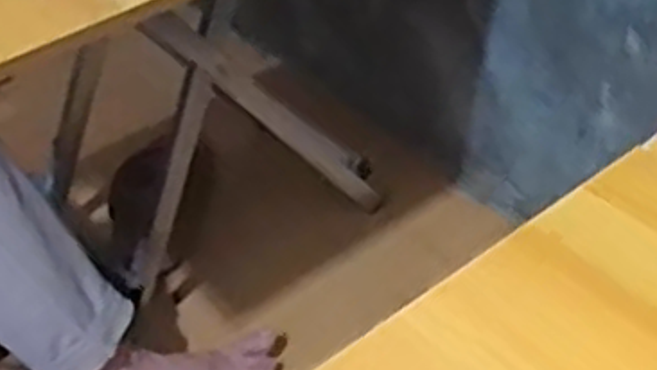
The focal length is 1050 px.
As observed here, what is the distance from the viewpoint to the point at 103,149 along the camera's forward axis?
5.265ft

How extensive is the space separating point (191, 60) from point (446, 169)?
38.8 centimetres

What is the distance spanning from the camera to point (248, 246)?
133.3cm

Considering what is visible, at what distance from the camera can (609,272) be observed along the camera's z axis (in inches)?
21.05

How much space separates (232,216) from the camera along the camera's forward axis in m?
1.340

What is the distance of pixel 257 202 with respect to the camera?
133.8 cm

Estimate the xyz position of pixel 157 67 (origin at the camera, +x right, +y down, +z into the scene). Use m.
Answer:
(-0.247, -0.173, 1.572)

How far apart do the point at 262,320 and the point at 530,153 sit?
38.4 centimetres

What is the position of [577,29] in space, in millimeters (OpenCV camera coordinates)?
(267, -167, 1097)

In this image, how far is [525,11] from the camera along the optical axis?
114.4cm

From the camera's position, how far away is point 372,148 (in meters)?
1.738

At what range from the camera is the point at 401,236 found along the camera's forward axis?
1307mm

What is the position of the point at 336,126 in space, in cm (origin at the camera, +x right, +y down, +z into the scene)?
(1.5, -9.6, 172.3)

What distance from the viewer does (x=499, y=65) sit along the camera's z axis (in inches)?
47.97

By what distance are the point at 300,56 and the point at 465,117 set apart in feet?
1.237

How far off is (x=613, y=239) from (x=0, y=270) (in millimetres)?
668
